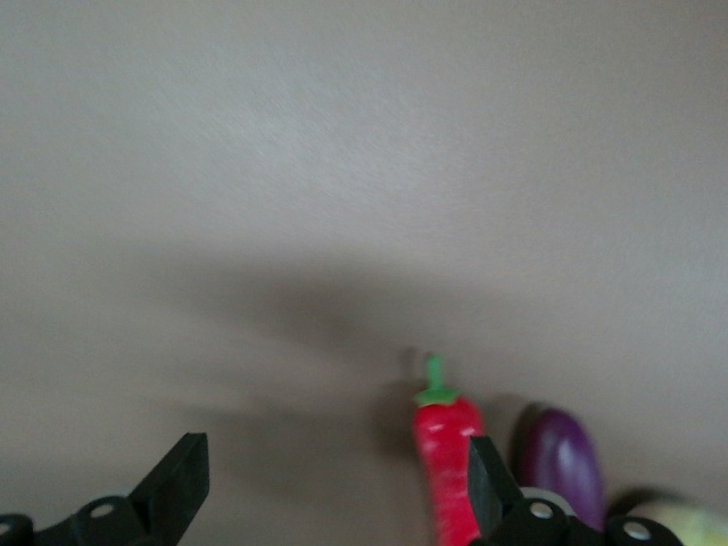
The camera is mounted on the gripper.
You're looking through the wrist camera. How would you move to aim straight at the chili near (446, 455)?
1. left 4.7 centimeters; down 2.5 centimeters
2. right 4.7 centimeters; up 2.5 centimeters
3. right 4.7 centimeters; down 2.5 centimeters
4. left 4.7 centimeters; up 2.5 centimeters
3
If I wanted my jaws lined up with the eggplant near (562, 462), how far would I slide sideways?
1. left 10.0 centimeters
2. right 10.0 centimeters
2
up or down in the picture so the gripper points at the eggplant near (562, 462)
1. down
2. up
1
